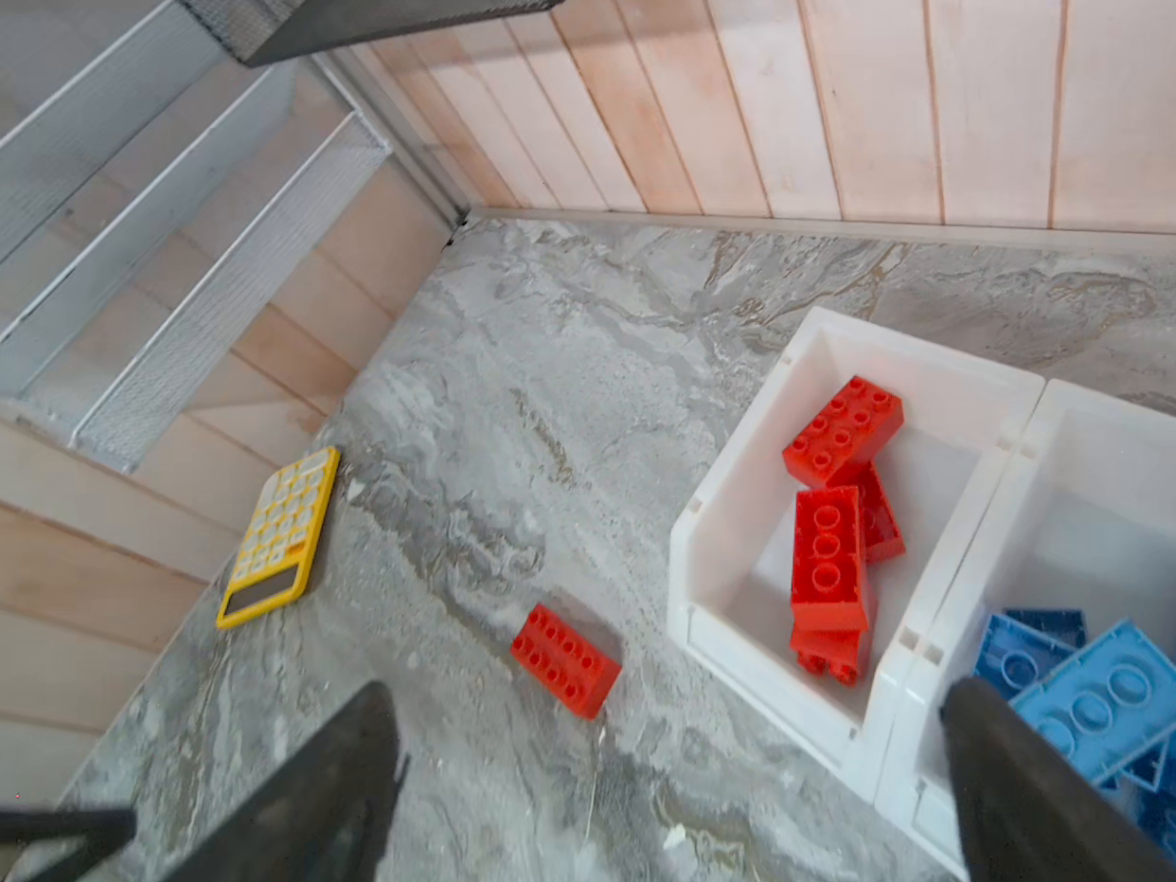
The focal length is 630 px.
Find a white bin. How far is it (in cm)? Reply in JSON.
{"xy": [969, 401], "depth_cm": 31.2}
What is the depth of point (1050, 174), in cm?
40.9
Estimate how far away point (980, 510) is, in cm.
26.1
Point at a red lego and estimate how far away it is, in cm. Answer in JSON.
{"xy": [552, 650], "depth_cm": 37.3}
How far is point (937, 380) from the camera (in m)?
0.32
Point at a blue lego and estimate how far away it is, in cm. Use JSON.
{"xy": [1113, 701], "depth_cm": 22.6}
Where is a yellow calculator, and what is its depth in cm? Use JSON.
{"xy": [274, 559], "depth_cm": 52.5}
